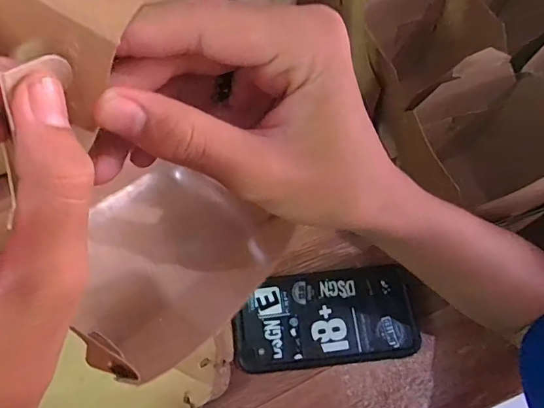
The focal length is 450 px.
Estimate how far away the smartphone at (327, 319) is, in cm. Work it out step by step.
Edge pixels: (233, 332), (413, 311)
Actual size parallel to the image plane ≈ 14.9 cm
Apparent size = √((413 − 233)² + (332 − 311)²) = 181 px
Distance = focal length × actual size ÷ apparent size = 450 × 14.9 ÷ 181 = 37.0 cm
